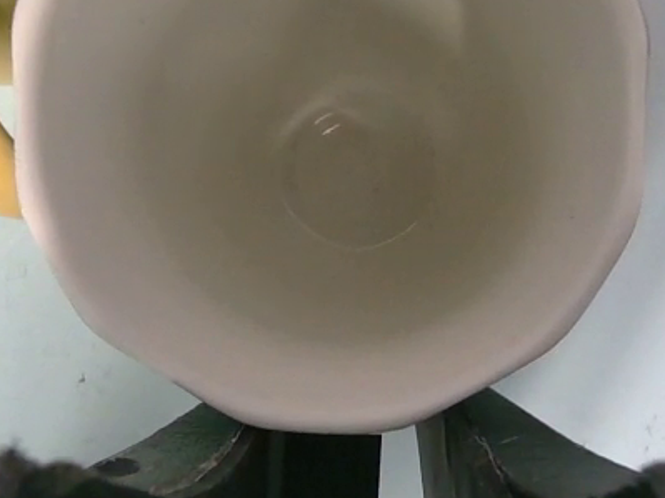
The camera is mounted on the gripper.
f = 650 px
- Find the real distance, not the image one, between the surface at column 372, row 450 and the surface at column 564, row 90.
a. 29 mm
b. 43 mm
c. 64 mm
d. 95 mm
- c
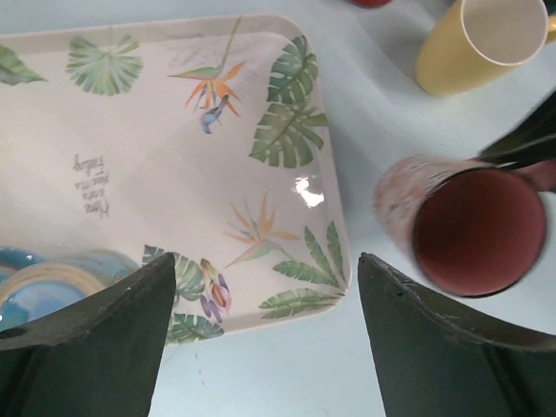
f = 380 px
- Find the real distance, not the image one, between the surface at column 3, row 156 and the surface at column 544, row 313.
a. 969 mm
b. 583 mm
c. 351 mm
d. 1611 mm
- b
